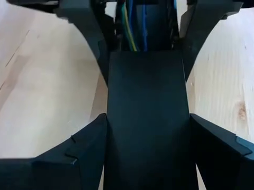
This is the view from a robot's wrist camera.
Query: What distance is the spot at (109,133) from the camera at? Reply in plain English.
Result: Looks like 9.2 centimetres.
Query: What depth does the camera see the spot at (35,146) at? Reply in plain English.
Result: Close to 15.2 centimetres.
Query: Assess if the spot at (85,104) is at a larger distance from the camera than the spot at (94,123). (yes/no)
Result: yes
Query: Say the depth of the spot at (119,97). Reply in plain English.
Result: Its depth is about 9.9 centimetres.
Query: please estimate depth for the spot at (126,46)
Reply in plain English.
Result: Somewhere near 12.9 centimetres.
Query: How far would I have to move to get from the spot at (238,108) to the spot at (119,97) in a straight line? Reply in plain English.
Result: It's about 11.6 centimetres.
